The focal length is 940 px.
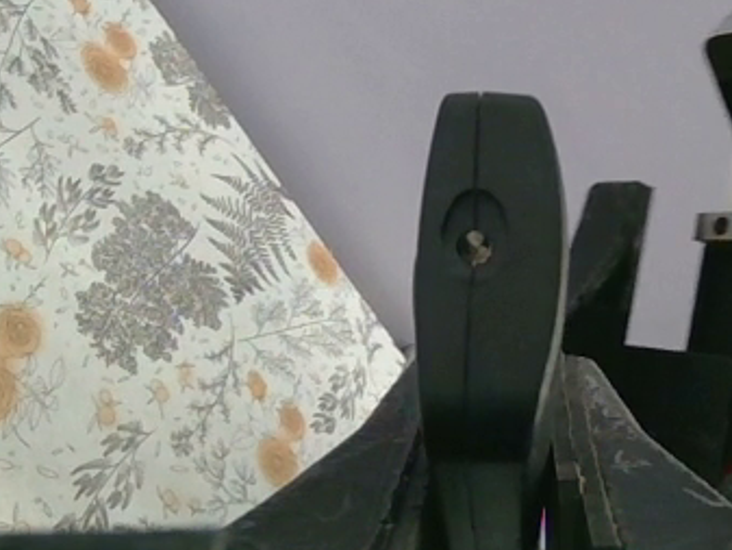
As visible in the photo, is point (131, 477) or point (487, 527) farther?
point (131, 477)

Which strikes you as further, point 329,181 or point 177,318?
point 329,181

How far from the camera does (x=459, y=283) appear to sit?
8.6 cm

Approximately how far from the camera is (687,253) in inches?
30.67

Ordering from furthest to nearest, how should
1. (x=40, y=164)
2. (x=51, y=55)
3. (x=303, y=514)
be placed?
(x=51, y=55) > (x=40, y=164) > (x=303, y=514)

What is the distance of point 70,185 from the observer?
2.032 feet

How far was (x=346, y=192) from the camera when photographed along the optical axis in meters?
0.85

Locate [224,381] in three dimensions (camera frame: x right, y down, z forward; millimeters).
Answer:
(-92, 71, 655)

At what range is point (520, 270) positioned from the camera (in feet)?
0.28

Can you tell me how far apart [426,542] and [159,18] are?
29.62 inches

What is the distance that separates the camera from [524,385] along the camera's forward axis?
3.31 inches

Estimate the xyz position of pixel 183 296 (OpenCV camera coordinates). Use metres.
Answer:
(-0.119, 0.014, 0.659)

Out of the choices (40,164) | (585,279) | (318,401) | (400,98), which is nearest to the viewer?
(585,279)

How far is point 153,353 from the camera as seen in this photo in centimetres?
61.2

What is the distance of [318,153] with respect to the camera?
0.84m

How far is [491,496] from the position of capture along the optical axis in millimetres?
93

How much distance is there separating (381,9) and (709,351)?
0.56 meters

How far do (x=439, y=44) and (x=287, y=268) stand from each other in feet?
0.73

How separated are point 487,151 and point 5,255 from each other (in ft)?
1.67

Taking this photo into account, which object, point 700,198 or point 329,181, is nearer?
point 700,198

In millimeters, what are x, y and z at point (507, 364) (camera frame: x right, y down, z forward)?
(13, 8, 84)

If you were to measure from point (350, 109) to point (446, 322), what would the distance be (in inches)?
29.21

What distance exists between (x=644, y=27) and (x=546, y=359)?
0.69 metres
